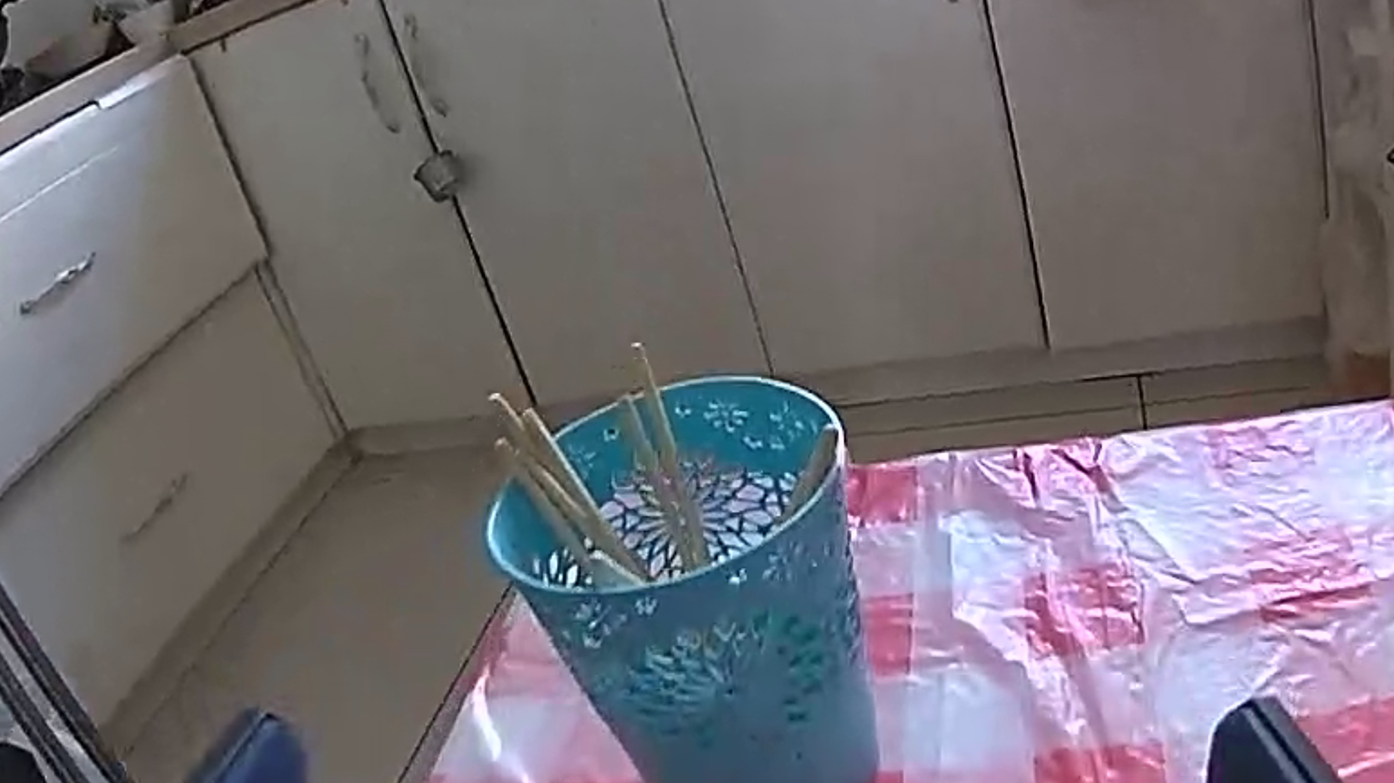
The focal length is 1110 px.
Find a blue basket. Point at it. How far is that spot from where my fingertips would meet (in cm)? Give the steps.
Where the fingertips would meet: pixel (771, 716), depth ≈ 12.9 cm
Blue basket: pixel (736, 681), depth ≈ 37.4 cm
Ahead = object depth − fingertip depth = 37.4 − 12.9 = 24.5 cm
Right of the fingertips ≈ -1.0 cm
Down from the fingertips ≈ 5.6 cm
Straight-line distance = √(ahead² + right² + down²) = √(24.5² + (-1.0)² + 5.6²) = 25.2 cm
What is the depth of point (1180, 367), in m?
1.351
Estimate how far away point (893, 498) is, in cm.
61.0
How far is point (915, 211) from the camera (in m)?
1.313
